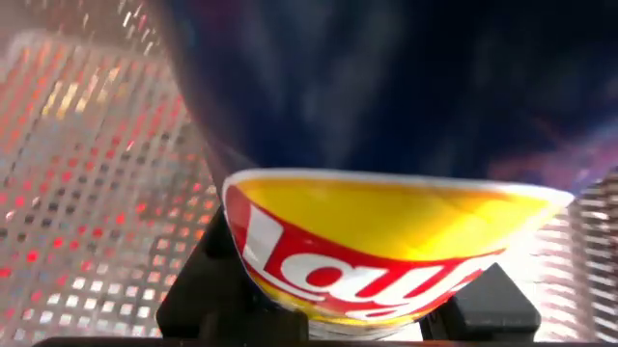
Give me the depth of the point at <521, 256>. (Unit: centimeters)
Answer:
It's roughly 27.9 cm from the lens.
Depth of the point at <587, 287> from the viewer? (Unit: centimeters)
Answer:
About 27.1 cm.
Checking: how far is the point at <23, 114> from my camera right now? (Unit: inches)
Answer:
Somewhere near 9.8 in.
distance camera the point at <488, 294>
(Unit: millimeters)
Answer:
Roughly 80 mm.
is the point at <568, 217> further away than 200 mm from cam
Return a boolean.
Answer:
true
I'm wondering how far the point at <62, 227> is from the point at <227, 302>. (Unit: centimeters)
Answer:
Estimated: 22.0 cm.
